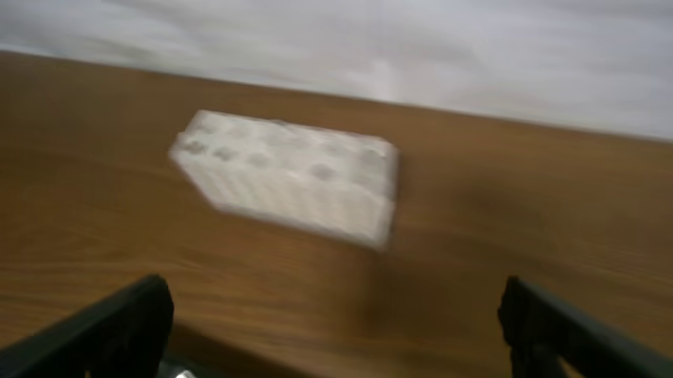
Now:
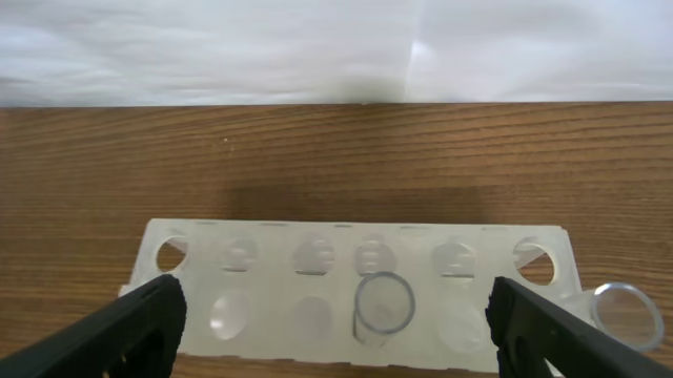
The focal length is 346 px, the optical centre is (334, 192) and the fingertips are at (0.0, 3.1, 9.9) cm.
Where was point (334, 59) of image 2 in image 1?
[330, 64]
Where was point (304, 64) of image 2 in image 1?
[313, 65]
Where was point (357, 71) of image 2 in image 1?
[344, 74]
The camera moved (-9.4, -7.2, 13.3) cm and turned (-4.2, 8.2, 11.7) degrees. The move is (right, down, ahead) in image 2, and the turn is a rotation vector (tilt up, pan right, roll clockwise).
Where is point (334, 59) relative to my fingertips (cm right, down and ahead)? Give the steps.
In image 1: (330, 64)
Lens distortion: small
With the camera's turn undone = (330, 64) rotated by (4.2, -8.2, -11.7) degrees = (249, 41)
Disparity in x = 249 - 334 = -85 px
Pixels from centre = 249 - 334 = -85 px
Depth = (focal length * move right - pixels from centre * move ahead) / disparity = (346 * (-9.4) - (-85) * 13.3) / (-85) = (-3252.4 - (-1130.5)) / (-85) = -2121.9 / (-85) = 25.0 cm
Right of the camera = (x - centre x) * depth / focal length = (334 - 334) * 25.0 / 346 = 0.0 cm
Down from the camera = (y - centre y) * depth / focal length = (59 - 192) * 25.0 / 346 = -9.6 cm
Offset = (right, down, depth) - fingertips = (0.0, -9.6, 25.0) - (0.0, 3.1, 9.9) = (0.0, -12.7, 15.1) cm
Between the fingers? no
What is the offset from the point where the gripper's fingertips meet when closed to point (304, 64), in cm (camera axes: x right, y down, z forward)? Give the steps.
In image 1: (313, 65)
Lens distortion: small
With the camera's turn undone = (313, 65) rotated by (4.2, -8.2, -11.7) degrees = (232, 44)
Disparity in x = 232 - 304 = -72 px
Pixels from centre = 232 - 334 = -102 px
Depth = (focal length * move right - pixels from centre * move ahead) / disparity = (346 * (-9.4) - (-102) * 13.3) / (-72) = (-3252.4 - (-1356.6)) / (-72) = -1895.8 / (-72) = 26.3 cm
Right of the camera = (x - centre x) * depth / focal length = (304 - 334) * 26.3 / 346 = -2.3 cm
Down from the camera = (y - centre y) * depth / focal length = (64 - 192) * 26.3 / 346 = -9.7 cm
Offset = (right, down, depth) - fingertips = (-2.3, -9.7, 26.3) - (0.0, 3.1, 9.9) = (-2.3, -12.8, 16.4) cm
Between the fingers? no
